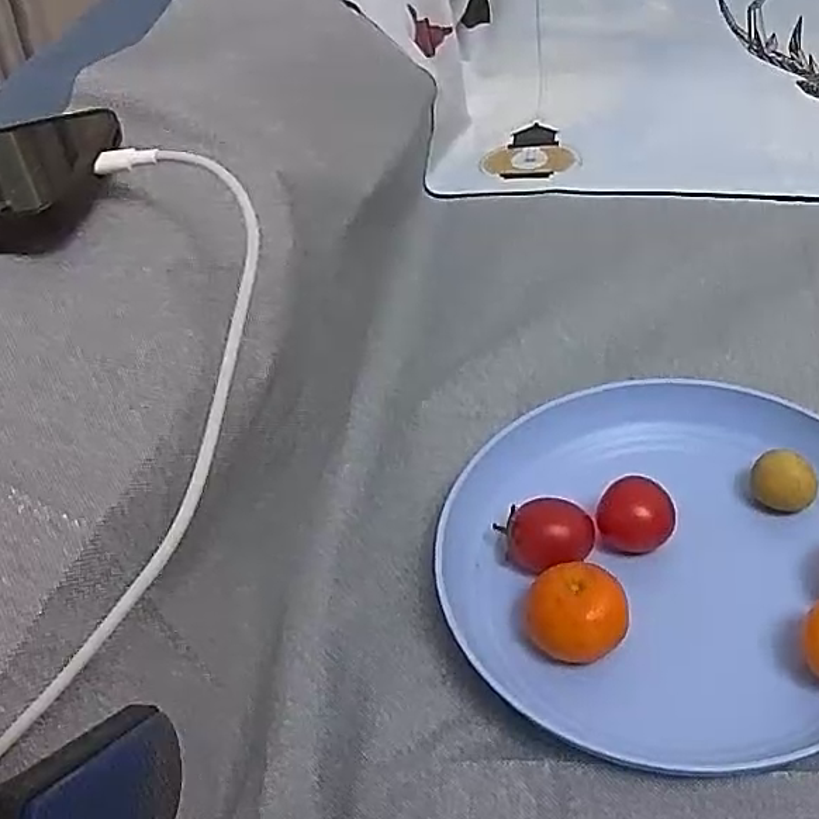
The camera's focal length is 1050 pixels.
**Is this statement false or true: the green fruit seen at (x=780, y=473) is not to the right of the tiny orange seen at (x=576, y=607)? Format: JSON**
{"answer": "false"}

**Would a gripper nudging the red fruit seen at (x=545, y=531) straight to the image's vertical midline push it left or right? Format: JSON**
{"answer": "left"}

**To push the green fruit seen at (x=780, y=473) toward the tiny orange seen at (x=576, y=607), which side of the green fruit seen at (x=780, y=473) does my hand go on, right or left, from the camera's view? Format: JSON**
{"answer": "right"}

